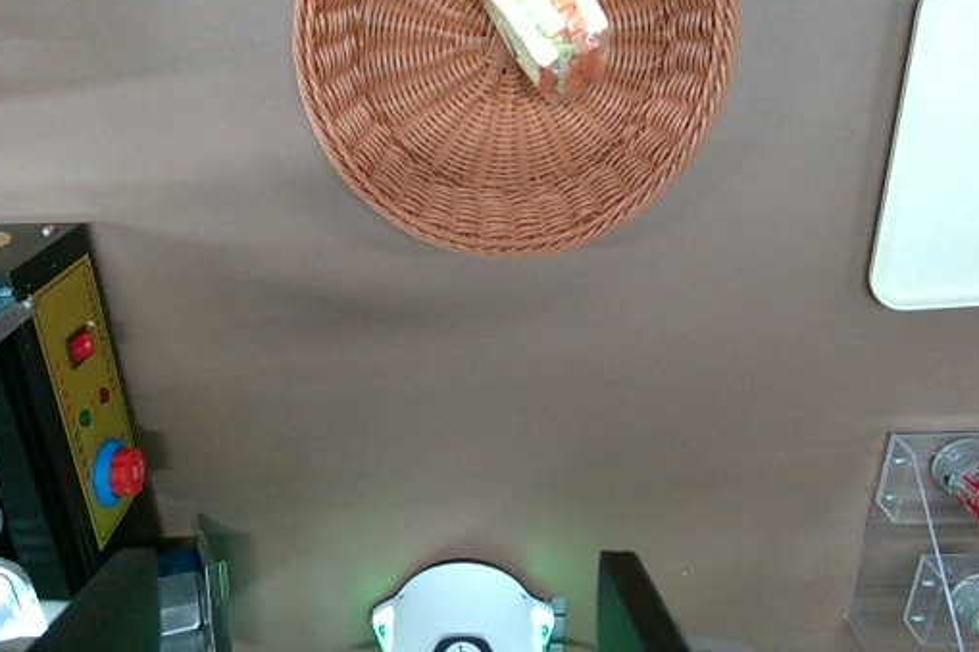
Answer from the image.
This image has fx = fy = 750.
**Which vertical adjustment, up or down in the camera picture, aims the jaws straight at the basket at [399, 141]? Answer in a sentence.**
In my own camera frame, to point at the basket I have to go up.

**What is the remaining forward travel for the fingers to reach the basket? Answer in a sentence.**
In the gripper's forward direction, the gap from the tips to the basket measures 42.7 cm.

